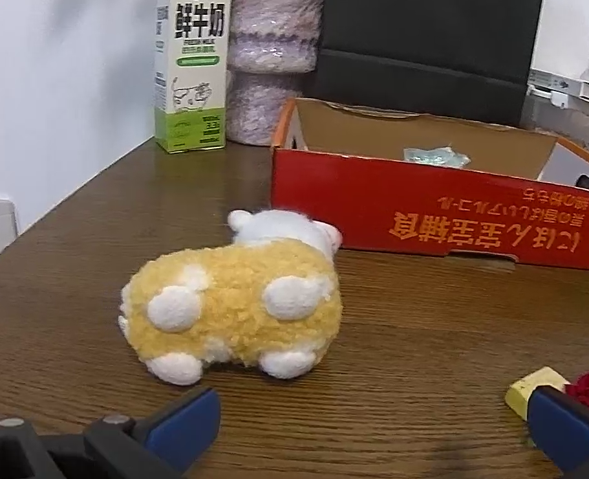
**Question:** How far is it from the milk carton at (193, 57) over to the point at (483, 448)? Report lengths in centimeters.
**Answer:** 48.6

**Question:** What's the distance to the milk carton at (193, 57) from the camera position? Report lengths in centimeters.
**Answer:** 51.4

**Question:** When you look at this photo, can you tell me which of the two, the point at (314, 324) or the point at (148, 83), is positioned farther away from the camera that took it?
**Answer:** point at (148, 83)

